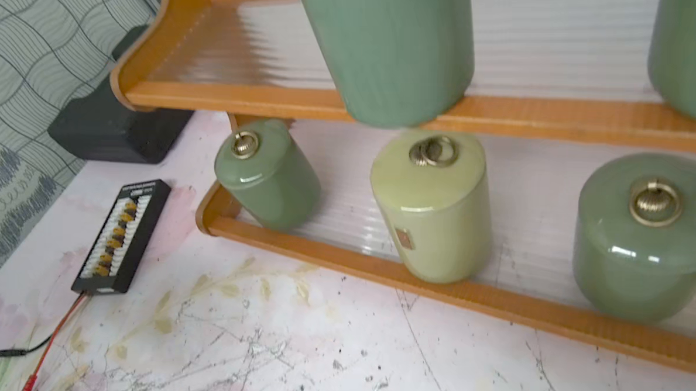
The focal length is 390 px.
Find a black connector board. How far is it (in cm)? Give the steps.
Location: (113, 259)
Edge pixels: (97, 292), (150, 181)
Size in the image = sqrt((150 - 97)^2 + (292 - 181)^2) = 123 px
Physical size: about 14.2 cm
Depth = focal length * physical size / size in the image = 390 * 14.2 / 123 = 45.0 cm
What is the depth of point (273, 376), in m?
0.342
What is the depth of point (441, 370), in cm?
30.2
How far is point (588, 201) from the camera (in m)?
0.227
